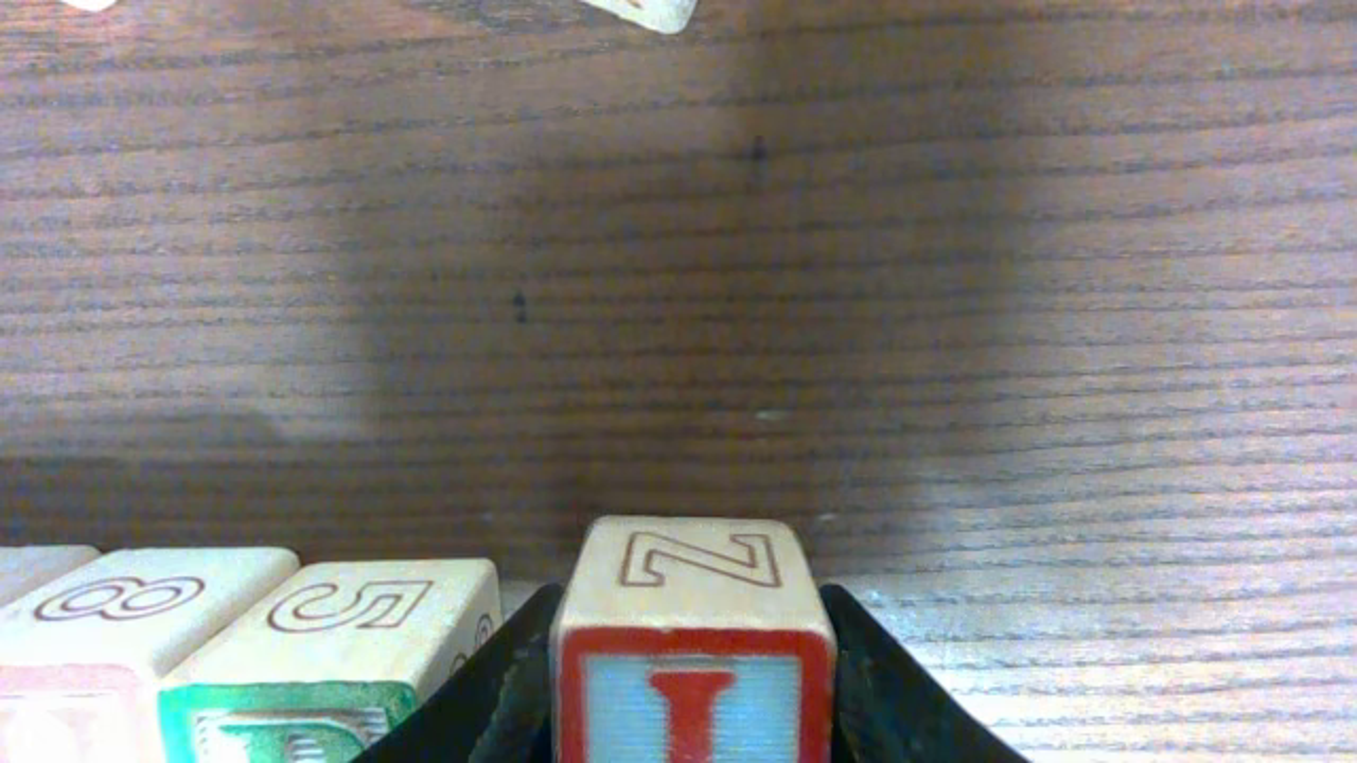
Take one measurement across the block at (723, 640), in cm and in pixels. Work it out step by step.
True size ≈ 2.9 cm
Opposite edges: (552, 640), (834, 640)
Size in the image = 834 - 552 = 282 px
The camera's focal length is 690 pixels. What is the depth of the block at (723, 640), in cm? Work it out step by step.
Depth = focal length * true size / size in the image = 690 * 2.9 / 282 = 7.1 cm
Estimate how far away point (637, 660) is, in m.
0.070
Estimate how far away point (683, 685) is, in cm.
7.1
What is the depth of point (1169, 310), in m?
0.094
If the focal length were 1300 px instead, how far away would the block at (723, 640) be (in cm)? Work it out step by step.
Depth = focal length * true size / size in the image = 1300 * 2.9 / 282 = 13.4 cm
